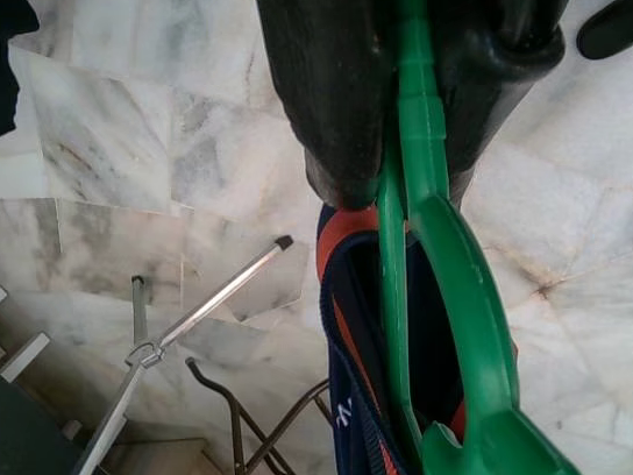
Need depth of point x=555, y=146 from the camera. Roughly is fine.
787 mm.
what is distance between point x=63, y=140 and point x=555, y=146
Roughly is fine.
998 mm.
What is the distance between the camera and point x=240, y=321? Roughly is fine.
1216 mm.
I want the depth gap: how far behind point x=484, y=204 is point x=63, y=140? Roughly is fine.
149 mm.
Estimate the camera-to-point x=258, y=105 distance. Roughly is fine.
880 mm.
